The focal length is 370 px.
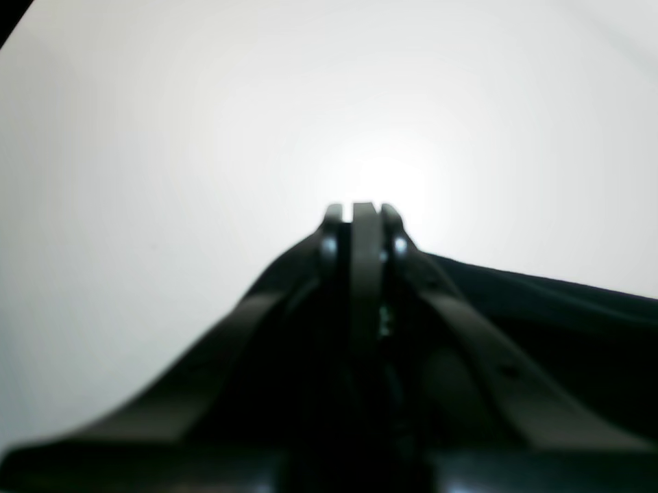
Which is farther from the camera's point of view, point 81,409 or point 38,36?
point 38,36

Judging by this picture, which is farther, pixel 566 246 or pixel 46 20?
pixel 46 20

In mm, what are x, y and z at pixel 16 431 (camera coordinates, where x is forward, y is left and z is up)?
(182, 147, -87)

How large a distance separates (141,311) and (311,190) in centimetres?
10.7

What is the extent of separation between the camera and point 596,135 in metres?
0.20

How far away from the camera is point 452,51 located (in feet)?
0.76

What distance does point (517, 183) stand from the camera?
199 mm

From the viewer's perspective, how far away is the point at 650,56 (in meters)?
0.22

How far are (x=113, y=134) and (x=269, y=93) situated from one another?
95 mm

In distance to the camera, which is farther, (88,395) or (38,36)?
(38,36)

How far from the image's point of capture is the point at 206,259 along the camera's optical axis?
200mm

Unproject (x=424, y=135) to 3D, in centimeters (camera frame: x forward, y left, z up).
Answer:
(21.4, -5.6, 6.4)

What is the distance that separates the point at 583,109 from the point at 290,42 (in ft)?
0.61

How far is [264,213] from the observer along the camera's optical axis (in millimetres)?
206

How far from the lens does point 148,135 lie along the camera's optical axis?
8.97 inches

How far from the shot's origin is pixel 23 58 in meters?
0.26

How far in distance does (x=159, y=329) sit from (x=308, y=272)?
0.13m

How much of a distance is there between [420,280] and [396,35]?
0.685 ft

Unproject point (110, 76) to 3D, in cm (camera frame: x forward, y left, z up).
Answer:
(24.4, 13.7, 10.8)

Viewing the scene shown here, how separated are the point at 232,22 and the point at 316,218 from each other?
6.01 inches

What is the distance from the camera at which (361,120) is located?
220mm
